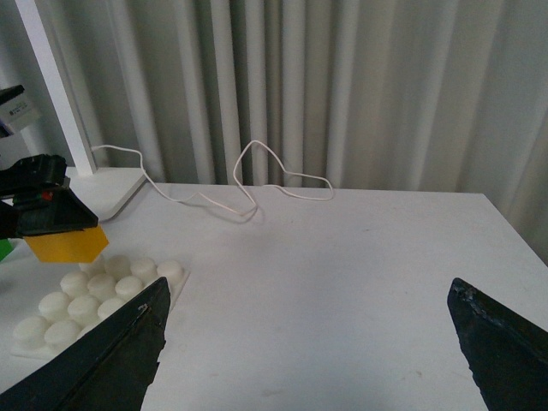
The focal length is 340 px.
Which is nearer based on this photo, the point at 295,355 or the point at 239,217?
the point at 295,355

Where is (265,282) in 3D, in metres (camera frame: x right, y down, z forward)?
(-0.011, 0.082, 0.389)

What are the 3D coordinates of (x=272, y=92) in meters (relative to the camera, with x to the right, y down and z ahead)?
(-0.003, -0.189, 0.546)

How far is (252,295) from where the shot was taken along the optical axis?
371 millimetres

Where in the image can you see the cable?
(243, 188)

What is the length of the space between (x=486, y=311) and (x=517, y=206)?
2.077 ft

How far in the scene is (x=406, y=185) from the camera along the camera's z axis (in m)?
0.601

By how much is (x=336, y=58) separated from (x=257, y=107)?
140 mm

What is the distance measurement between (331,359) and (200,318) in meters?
0.134

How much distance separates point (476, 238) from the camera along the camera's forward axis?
0.456m

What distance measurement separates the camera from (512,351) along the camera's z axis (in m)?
0.075

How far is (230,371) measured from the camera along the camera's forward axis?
0.294 m

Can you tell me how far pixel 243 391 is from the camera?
27.8cm

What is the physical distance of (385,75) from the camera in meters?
0.530

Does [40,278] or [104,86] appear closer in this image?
[40,278]

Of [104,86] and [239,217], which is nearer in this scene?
[239,217]

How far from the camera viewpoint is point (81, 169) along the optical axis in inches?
23.34

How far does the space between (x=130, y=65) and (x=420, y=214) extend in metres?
0.514

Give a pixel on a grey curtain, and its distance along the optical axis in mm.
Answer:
(342, 86), 521 mm

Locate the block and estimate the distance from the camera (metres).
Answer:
[68, 244], 0.299 metres
